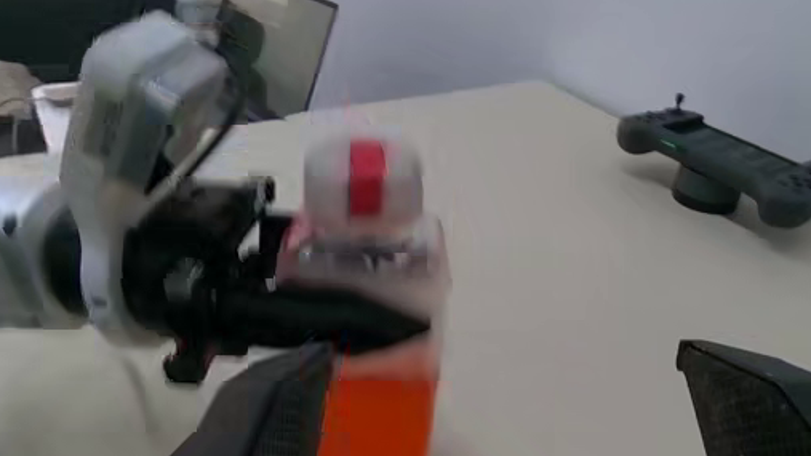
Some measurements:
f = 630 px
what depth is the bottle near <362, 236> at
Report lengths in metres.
0.210 metres
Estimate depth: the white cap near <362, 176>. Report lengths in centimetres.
19.7 centimetres
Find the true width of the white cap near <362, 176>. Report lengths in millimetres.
38 millimetres
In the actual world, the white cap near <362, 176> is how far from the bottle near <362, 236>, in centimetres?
2.1 centimetres
